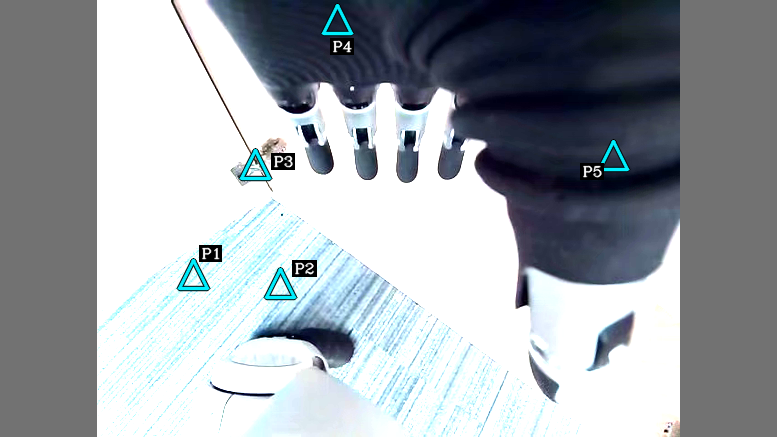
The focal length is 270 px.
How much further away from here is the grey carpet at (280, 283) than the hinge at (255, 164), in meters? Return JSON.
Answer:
{"value_m": 0.105}
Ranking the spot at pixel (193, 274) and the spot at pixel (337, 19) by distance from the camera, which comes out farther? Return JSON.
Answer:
{"value": "spot at pixel (193, 274)"}
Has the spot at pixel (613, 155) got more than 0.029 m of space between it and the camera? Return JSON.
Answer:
{"value": true}
